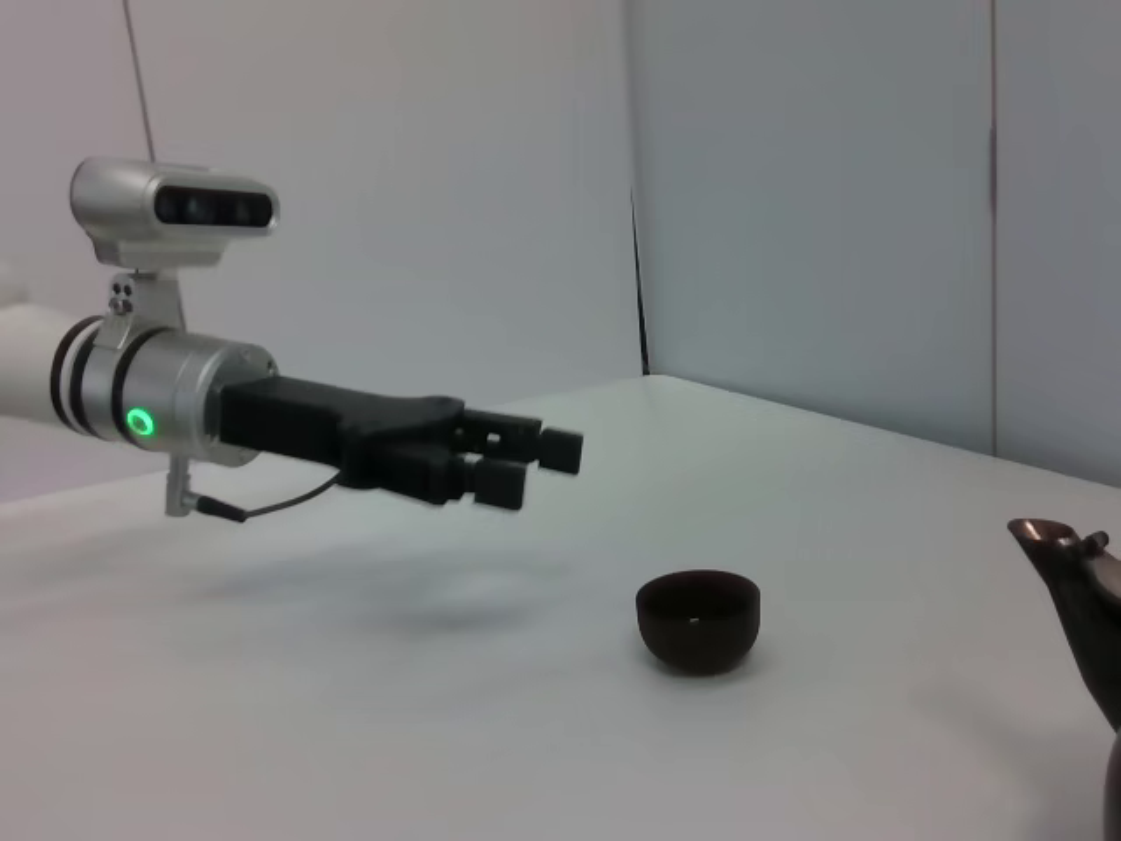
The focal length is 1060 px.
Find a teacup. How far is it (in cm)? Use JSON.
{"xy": [699, 617], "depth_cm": 45.1}
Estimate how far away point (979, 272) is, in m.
0.665
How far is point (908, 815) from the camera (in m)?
0.332
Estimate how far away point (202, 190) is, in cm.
46.8
